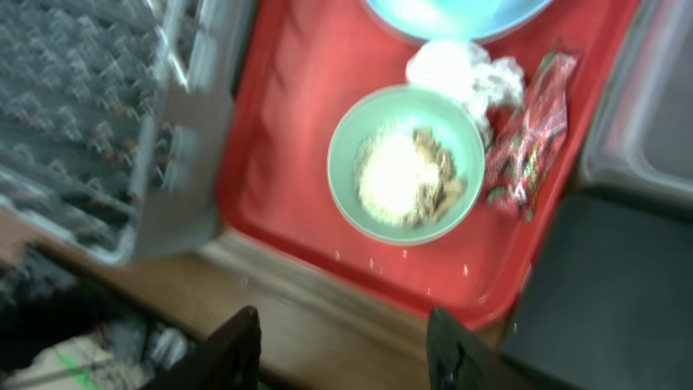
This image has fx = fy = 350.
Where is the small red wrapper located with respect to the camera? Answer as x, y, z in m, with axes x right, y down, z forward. (0.149, -0.042, 0.277)
